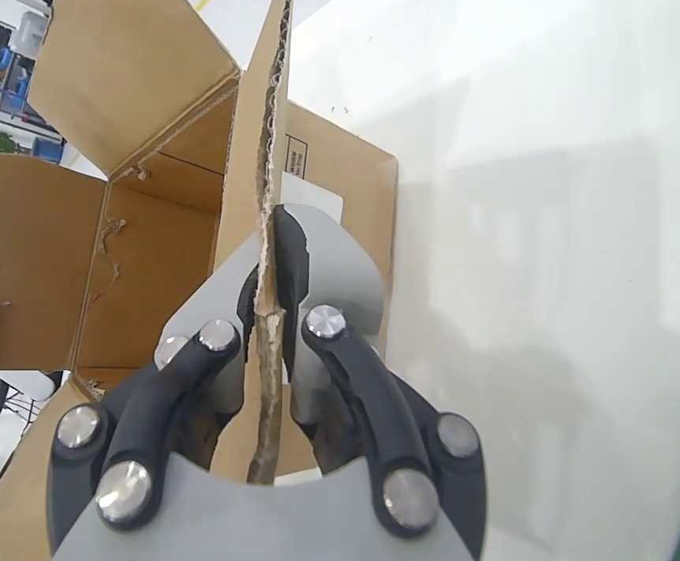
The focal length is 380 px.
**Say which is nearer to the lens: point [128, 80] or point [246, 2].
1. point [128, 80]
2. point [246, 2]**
1

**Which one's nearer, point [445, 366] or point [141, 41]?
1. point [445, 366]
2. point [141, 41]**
2

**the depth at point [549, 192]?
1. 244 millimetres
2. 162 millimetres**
1

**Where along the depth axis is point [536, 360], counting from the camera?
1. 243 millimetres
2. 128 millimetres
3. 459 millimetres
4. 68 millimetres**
1

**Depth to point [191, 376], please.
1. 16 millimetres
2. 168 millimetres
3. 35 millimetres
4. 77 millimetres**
4

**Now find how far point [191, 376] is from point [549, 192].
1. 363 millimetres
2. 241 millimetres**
2

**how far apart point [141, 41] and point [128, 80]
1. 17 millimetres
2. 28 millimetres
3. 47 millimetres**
3

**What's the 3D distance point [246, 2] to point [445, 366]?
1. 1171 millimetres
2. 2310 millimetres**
2

